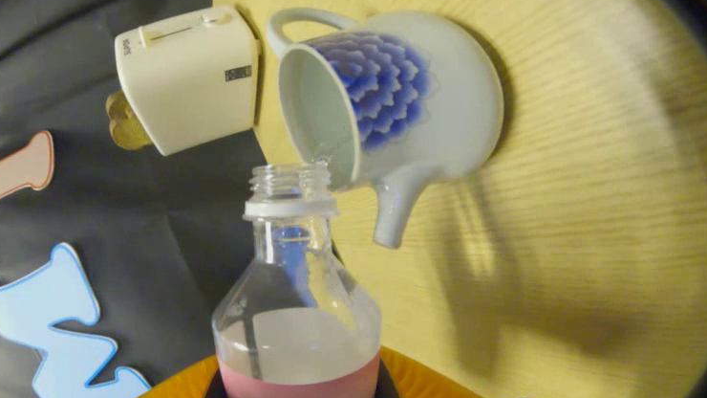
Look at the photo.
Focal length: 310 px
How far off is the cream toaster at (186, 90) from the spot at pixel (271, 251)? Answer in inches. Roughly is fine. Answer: 12 inches.
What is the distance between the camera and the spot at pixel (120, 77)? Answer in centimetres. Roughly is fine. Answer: 23 centimetres.
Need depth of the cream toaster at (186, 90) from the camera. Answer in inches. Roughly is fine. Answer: 12 inches.
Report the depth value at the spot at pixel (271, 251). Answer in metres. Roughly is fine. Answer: 0.10 metres.
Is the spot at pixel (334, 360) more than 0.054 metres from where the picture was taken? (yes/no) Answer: Yes.
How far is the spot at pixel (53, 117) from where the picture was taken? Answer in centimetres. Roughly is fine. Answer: 38 centimetres.
